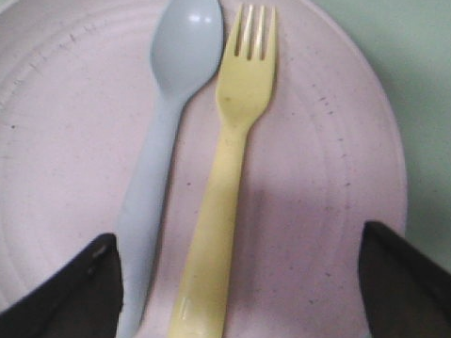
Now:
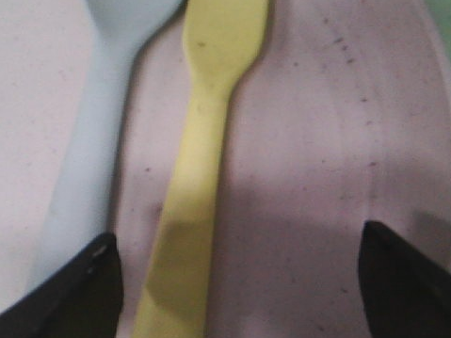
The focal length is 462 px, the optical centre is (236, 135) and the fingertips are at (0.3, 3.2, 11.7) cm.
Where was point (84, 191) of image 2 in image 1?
[146, 196]
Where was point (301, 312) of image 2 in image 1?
[297, 289]
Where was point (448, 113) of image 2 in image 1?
[395, 148]
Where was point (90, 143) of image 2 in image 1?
[152, 163]
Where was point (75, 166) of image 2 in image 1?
[141, 178]
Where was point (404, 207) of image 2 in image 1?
[369, 214]
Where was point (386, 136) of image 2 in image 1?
[356, 164]
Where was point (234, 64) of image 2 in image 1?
[250, 112]
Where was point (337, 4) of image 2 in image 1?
[320, 74]
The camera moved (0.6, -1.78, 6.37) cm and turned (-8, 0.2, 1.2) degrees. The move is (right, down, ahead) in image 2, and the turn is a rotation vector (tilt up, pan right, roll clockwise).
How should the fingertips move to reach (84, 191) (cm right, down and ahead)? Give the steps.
Match in image 1: (146, 196)
Lens distortion: small
Corrected for the turn = (146, 196) rotated by (8, -0.2, -1.2) degrees = (146, 133)
Disparity in x = 146 - 84 = 62 px
Pixels from centre = 146 - 236 = -90 px
Depth = (focal length * move right - pixels from centre * move ahead) / disparity = (462 * 0.6 - (-90) * 6.37) / 62 = (277.2 - (-573.3)) / 62 = 850.5 / 62 = 13.7 cm
Right of the camera = (x - centre x) * depth / focal length = (84 - 236) * 13.7 / 462 = -4.5 cm
Down from the camera = (y - centre y) * depth / focal length = (191 - 135) * 13.7 / 462 = 1.7 cm
From the fingertips = (right, down, depth) - fingertips = (-4.5, 1.7, 13.7) - (0.3, 3.2, 11.7) = (-4.8, -1.5, 2.0) cm
Between the fingers? no
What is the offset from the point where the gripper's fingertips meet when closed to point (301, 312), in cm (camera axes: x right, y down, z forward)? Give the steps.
Match in image 1: (297, 289)
Lens distortion: small
Corrected for the turn = (297, 289) rotated by (8, -0.2, -1.2) degrees = (296, 219)
Disparity in y = 219 - 312 = -93 px
Pixels from centre = 219 - 135 = 84 px
Depth = (focal length * move down - pixels from centre * move ahead) / disparity = (462 * (-1.78) - 84 * 6.37) / (-93) = (-822.36 - 535.08) / (-93) = -1357.44 / (-93) = 14.6 cm
Right of the camera = (x - centre x) * depth / focal length = (301 - 236) * 14.6 / 462 = 2.1 cm
Down from the camera = (y - centre y) * depth / focal length = (312 - 135) * 14.6 / 462 = 5.6 cm
From the fingertips = (right, down, depth) - fingertips = (2.1, 5.6, 14.6) - (0.3, 3.2, 11.7) = (1.8, 2.4, 2.9) cm
Between the fingers? no
